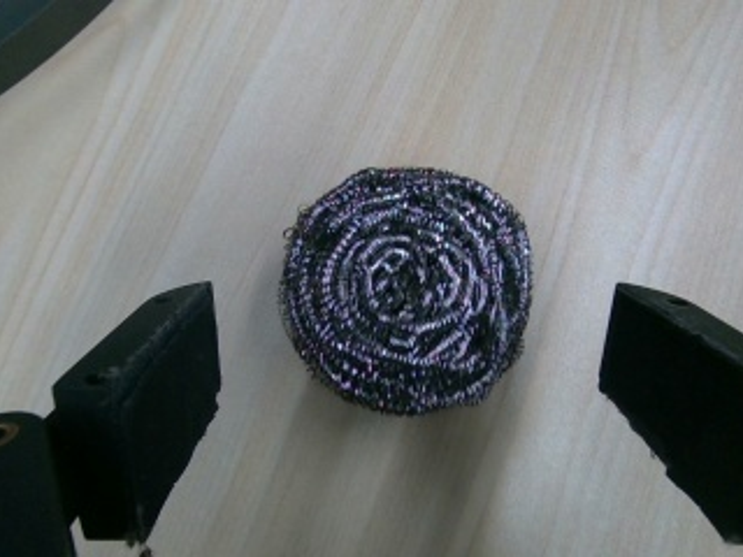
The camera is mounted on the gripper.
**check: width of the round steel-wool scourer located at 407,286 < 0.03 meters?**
no

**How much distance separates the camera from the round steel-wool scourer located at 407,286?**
~10.4 centimeters

